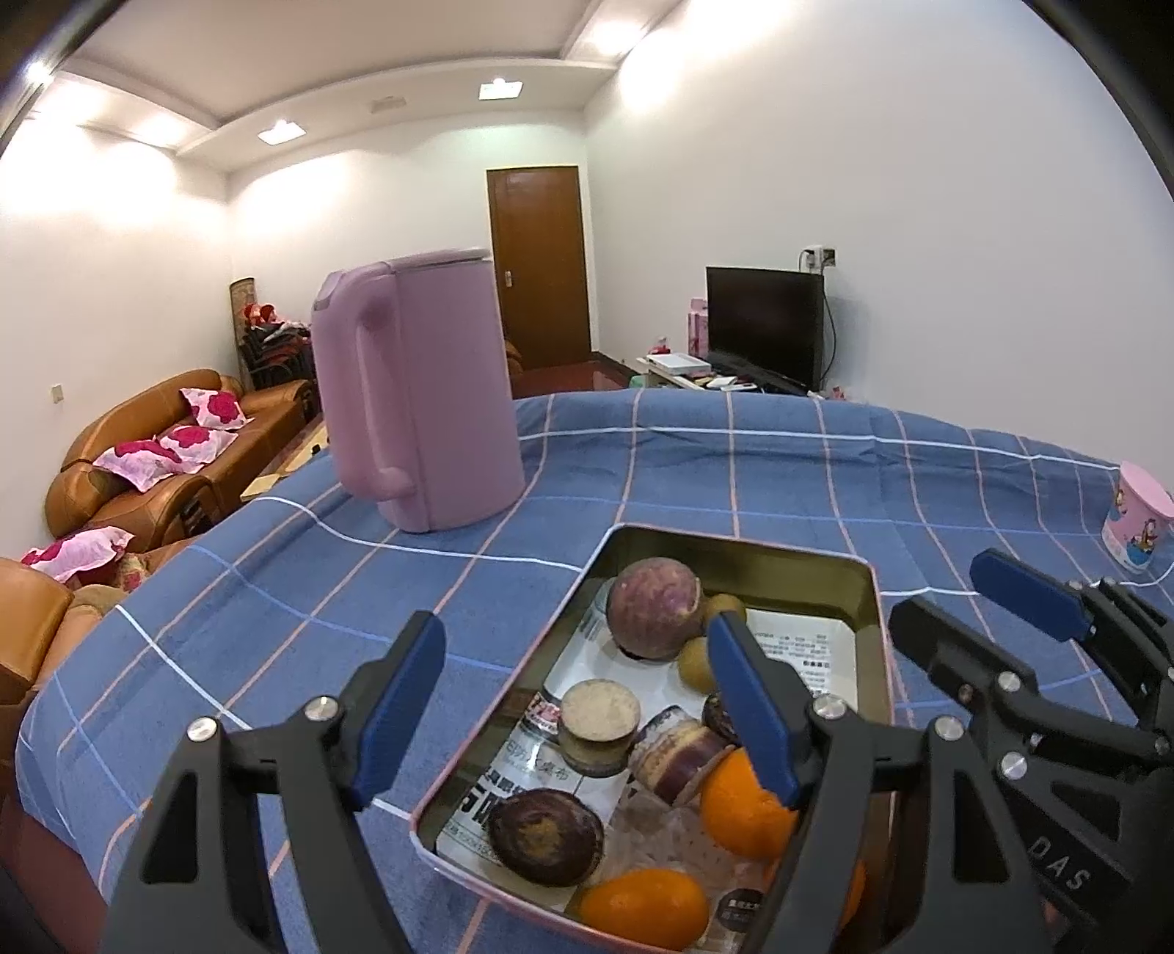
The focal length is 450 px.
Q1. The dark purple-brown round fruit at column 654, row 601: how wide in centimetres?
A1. 4.5 cm.

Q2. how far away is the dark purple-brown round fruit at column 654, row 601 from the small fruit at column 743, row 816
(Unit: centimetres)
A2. 10.6 cm.

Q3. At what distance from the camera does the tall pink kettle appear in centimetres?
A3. 28.2 cm.

